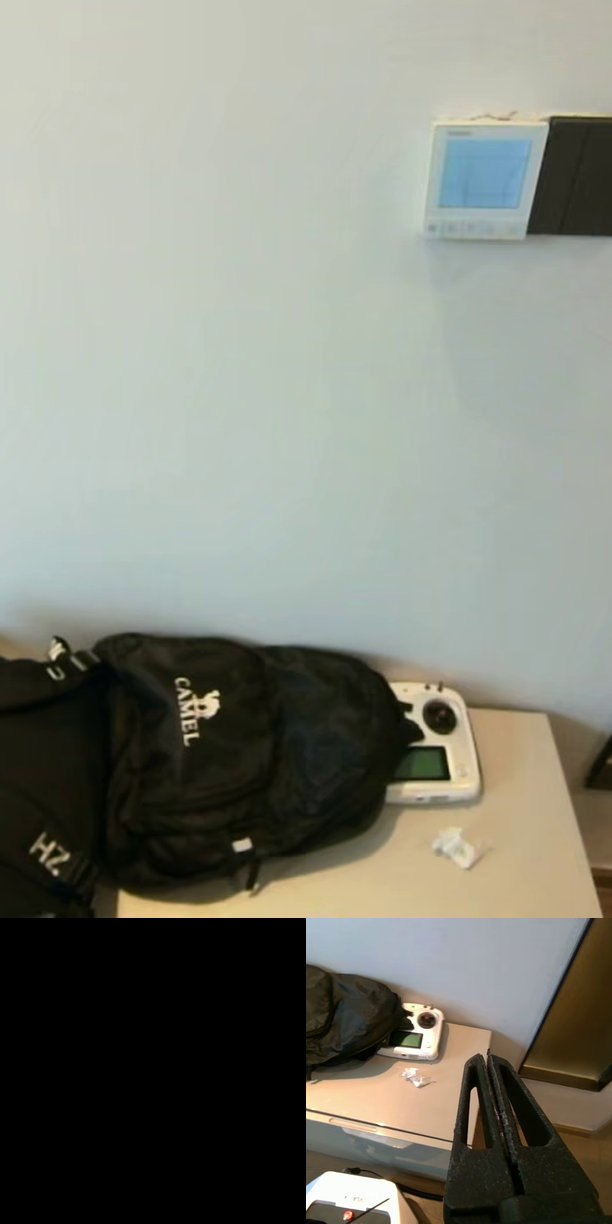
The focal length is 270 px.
Estimate how far from the lens point column 522, row 934 is.
53.1 centimetres

Could you check if point column 610, row 967 is closer to the camera than 100 centimetres? Answer yes or no.
Yes

Find the distance between the smooth grey cabinet at column 379, row 1104 and the camera.
65.3 centimetres

Which is closer to the camera if you compare point column 513, row 992 and point column 565, row 1034?
Point column 513, row 992

Can you tell me whether point column 529, row 1064 or point column 592, row 938 is closer to the camera?
Point column 592, row 938

Does point column 506, row 1049 sit beyond the 50 centimetres mark from the camera? Answer yes or no.
Yes

